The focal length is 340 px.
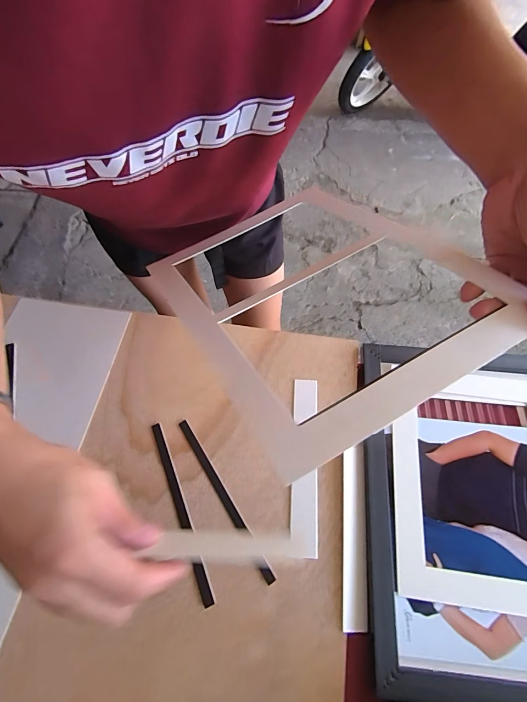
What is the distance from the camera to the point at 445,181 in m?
1.653

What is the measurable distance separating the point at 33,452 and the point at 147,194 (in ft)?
0.770

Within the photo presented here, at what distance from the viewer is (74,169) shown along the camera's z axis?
264mm

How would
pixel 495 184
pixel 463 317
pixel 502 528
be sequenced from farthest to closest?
1. pixel 463 317
2. pixel 502 528
3. pixel 495 184

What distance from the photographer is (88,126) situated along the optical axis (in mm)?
223

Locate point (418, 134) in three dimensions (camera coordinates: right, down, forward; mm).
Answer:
(806, -1126, 1784)

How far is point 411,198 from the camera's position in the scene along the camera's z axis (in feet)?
5.322

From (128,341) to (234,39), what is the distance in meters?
0.313

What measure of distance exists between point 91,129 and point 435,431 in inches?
15.68

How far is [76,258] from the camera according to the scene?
1503 millimetres

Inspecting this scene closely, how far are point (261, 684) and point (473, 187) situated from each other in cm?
205.5

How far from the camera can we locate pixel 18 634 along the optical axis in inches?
11.65

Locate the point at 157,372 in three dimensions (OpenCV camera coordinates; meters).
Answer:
(-0.124, 0.025, 0.400)

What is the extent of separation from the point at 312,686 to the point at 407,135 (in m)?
2.193

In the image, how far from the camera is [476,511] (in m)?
0.330

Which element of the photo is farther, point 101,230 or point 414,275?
point 414,275

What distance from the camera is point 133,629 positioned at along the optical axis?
0.295 meters

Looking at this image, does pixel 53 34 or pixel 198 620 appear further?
pixel 198 620

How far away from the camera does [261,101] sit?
26.7cm

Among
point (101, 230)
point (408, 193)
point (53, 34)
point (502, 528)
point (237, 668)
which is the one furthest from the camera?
point (408, 193)

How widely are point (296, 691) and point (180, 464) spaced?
0.678 feet

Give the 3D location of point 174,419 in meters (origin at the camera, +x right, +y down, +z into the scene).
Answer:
(-0.097, 0.075, 0.374)
